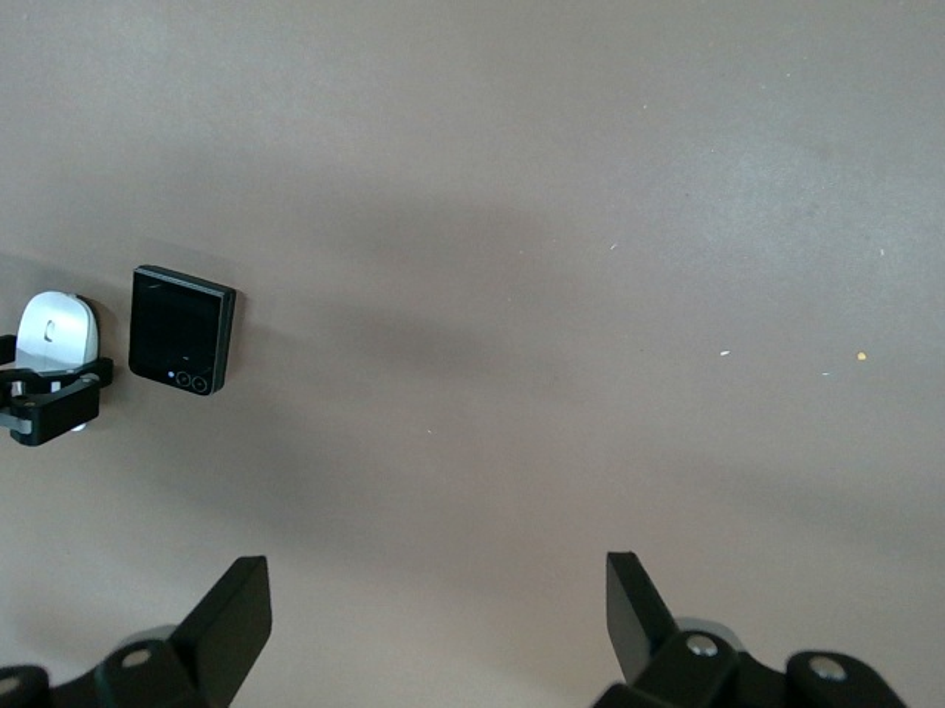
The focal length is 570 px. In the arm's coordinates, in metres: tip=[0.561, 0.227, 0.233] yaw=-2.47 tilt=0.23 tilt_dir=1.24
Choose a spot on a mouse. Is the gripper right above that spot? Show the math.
Mouse: at (56, 332)
Where the gripper would land: (524, 362)
Error right in the image ≈ -0.350 m
Error up in the image ≈ 0.016 m
Image right, in the arm's axes = (cos(yaw), sin(yaw)) = (cos(-2.47), sin(-2.47)) = (-0.783, -0.622)
Image up, in the arm's axes = (-sin(yaw), cos(yaw)) = (0.622, -0.783)
Move = error right × image right + error up × image up = -0.350 × (-0.783, -0.622) + 0.016 × (0.622, -0.783) = (0.284, 0.205) m
Target = tip + move = (0.561, 0.227) + (0.284, 0.205) = (0.845, 0.432) m
Distance to move = √(0.284² + 0.205²) = 0.350 m
Lined up (within 0.02 m)? 0.350 ≥ 0.02, so no
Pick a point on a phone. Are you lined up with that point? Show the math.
Phone: at (180, 328)
Where the gripper would land: (524, 362)
Error right in the image ≈ -0.247 m
Error up in the image ≈ 0.022 m
Image right, in the arm's axes = (cos(yaw), sin(yaw)) = (cos(-2.47), sin(-2.47)) = (-0.783, -0.622)
Image up, in the arm's axes = (-sin(yaw), cos(yaw)) = (0.622, -0.783)
Move = error right × image right + error up × image up = -0.247 × (-0.783, -0.622) + 0.022 × (0.622, -0.783) = (0.207, 0.136) m
Target = tip + move = (0.561, 0.227) + (0.207, 0.136) = (0.768, 0.363) m
Distance to move = √(0.207² + 0.136²) = 0.248 m
Lined up (within 0.02 m)? 0.248 ≥ 0.02, so no
